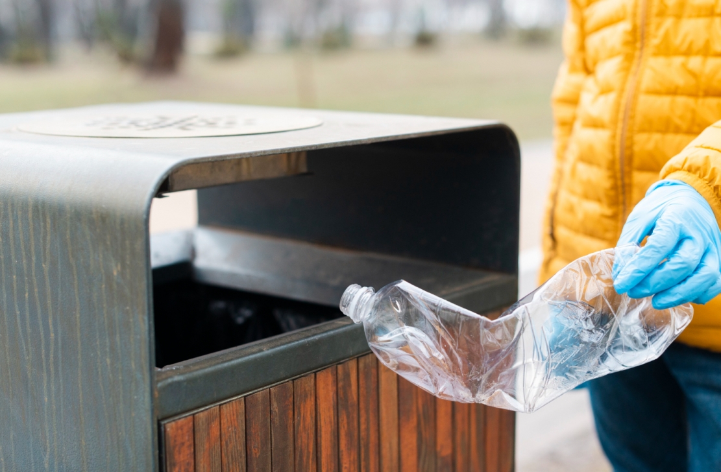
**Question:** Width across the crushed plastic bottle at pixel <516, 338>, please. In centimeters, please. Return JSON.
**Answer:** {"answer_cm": 9.0}

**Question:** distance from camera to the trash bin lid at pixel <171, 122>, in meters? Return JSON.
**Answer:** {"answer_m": 1.135}

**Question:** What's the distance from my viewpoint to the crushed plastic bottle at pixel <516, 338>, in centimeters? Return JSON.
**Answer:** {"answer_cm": 101.3}

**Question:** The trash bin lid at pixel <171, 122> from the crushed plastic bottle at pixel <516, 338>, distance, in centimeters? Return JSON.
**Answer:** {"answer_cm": 38.7}

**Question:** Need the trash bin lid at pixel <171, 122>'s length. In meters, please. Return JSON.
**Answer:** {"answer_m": 0.289}

